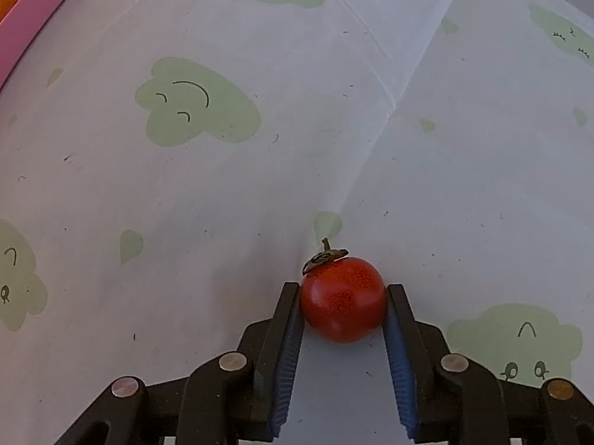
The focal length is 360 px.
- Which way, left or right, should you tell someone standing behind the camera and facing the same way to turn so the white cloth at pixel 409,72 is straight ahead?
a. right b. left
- a.
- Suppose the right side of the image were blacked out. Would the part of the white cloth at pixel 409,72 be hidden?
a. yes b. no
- a.
